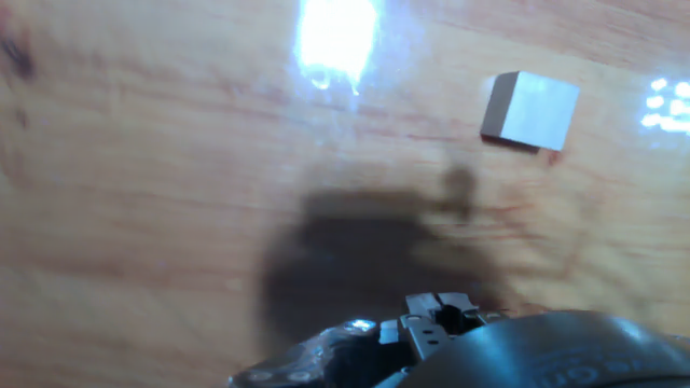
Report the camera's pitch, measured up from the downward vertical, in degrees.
Around 10 deg
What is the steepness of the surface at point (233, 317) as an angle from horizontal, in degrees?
Around 0 deg
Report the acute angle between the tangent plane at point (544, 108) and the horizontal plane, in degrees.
Around 2 deg
